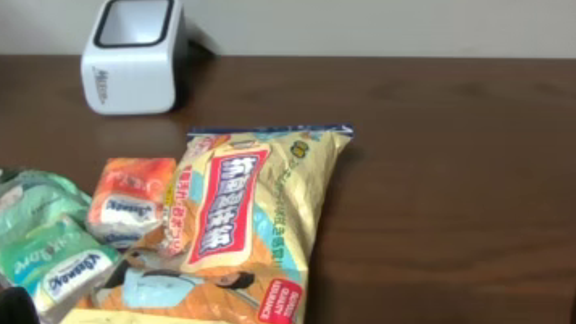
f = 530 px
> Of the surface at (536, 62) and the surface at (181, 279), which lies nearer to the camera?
the surface at (181, 279)
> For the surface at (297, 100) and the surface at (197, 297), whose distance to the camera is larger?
the surface at (297, 100)
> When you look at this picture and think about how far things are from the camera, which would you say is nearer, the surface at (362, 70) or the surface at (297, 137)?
the surface at (297, 137)
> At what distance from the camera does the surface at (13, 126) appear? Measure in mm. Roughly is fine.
approximately 512 mm
